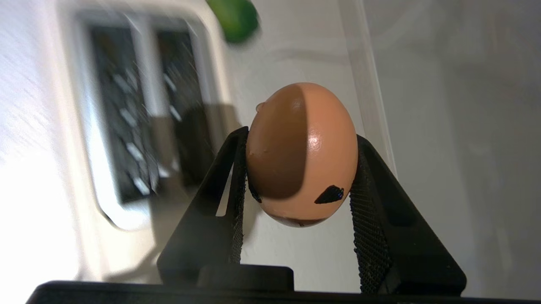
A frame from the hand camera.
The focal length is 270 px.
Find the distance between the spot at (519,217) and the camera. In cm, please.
Roughly 38.8 centimetres.
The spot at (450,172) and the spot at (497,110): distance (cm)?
Roughly 11.7 centimetres in a straight line.
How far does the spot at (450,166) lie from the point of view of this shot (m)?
Looks like 0.449 metres.
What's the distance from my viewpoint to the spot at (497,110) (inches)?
Somewhere near 15.2 inches.
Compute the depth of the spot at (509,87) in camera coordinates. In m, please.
It's 0.371 metres away.
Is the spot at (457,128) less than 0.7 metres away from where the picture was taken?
Yes
